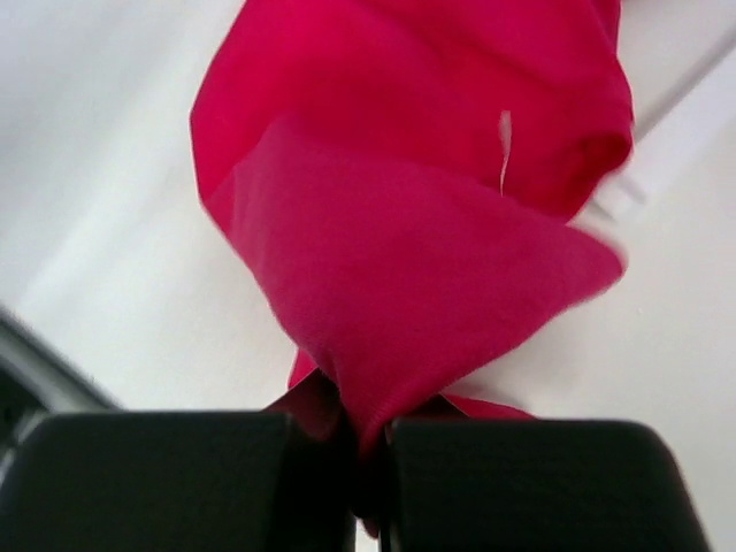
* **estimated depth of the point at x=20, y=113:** 13 inches.
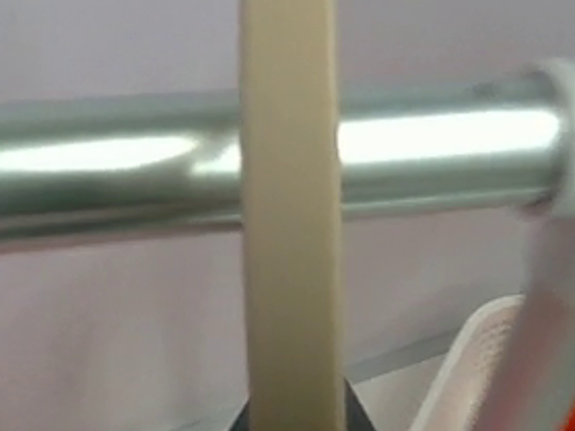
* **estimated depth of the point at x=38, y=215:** 4 inches.
